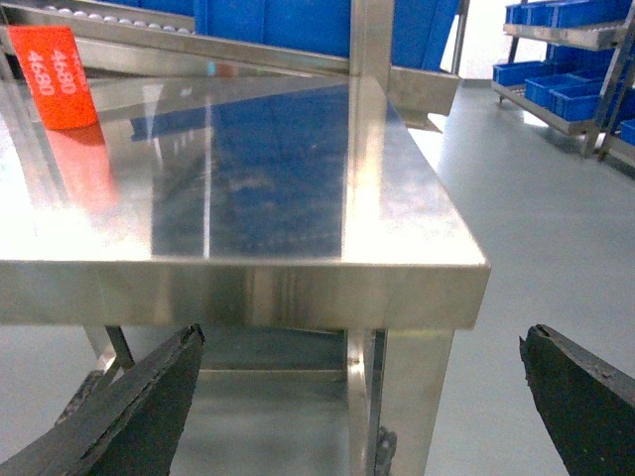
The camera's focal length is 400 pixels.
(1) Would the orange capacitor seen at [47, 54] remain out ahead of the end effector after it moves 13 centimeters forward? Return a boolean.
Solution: true
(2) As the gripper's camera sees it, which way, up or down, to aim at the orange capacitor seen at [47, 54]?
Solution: up
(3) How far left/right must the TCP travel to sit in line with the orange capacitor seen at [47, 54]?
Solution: left by 26.0 centimeters
